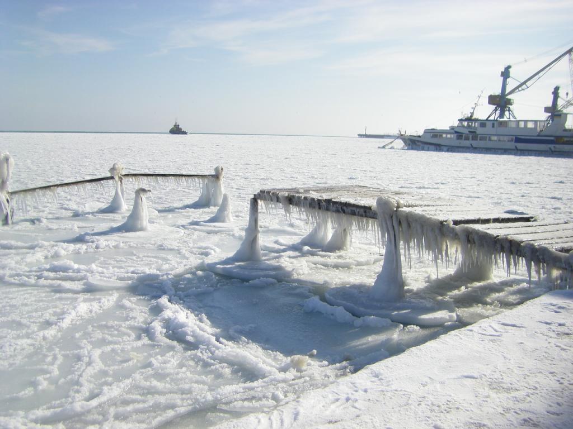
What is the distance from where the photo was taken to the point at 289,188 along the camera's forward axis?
6.52 metres

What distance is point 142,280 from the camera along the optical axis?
5359 mm

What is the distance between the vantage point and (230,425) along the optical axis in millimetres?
2170

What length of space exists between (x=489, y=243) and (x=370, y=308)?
1.35 m

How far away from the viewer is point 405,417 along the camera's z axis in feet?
6.86

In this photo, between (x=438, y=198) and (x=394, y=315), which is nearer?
(x=394, y=315)

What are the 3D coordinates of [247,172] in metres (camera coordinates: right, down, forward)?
(-1.88, -2.04, 20.61)

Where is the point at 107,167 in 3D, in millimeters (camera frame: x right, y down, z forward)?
(-8948, -2331, 21312)

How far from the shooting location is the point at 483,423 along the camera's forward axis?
203 cm

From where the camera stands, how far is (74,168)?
66.3ft

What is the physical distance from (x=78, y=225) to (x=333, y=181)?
390 inches

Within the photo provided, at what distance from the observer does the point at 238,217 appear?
9930 mm

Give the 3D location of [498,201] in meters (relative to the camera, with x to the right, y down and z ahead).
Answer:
(5.76, -0.36, 11.58)

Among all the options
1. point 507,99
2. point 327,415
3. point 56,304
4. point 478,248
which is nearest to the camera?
point 327,415

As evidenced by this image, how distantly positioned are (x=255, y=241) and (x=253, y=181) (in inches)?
423

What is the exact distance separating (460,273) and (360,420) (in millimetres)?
3573

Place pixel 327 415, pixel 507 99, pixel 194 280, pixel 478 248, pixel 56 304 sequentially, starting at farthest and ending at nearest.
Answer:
pixel 507 99 > pixel 194 280 > pixel 56 304 > pixel 478 248 > pixel 327 415

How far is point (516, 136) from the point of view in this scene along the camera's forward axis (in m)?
41.8

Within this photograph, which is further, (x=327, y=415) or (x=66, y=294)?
(x=66, y=294)

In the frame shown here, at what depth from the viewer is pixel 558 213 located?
31.1ft

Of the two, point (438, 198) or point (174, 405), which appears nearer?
point (174, 405)

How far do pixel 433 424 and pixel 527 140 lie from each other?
4541 cm

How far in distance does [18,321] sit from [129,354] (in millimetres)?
1394
